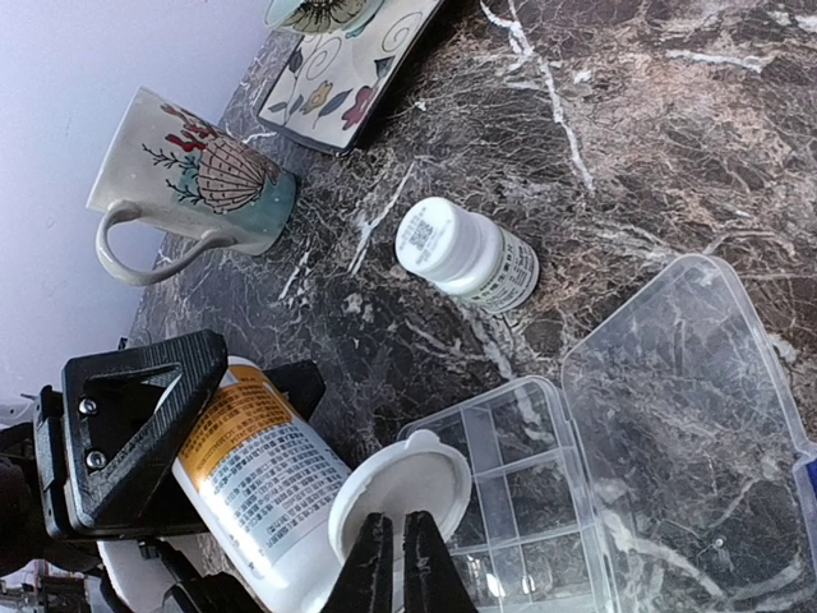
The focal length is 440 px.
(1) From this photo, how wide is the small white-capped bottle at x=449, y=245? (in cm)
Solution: 2.8 cm
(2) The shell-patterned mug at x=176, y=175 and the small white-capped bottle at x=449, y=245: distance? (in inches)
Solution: 8.0 in
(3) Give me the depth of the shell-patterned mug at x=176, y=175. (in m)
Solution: 0.244 m
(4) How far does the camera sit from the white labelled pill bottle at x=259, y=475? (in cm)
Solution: 11.3 cm
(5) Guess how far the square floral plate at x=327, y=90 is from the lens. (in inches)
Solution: 12.2 in
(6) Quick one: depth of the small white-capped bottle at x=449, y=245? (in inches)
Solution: 5.0 in
